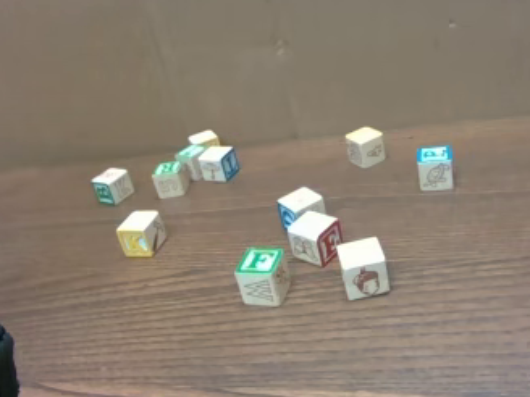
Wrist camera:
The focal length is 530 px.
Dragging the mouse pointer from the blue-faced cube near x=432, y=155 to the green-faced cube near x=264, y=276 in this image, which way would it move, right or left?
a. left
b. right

a

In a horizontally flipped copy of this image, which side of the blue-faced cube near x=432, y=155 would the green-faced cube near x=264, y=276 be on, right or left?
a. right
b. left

a

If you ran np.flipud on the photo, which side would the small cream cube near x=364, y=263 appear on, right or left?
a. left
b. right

b

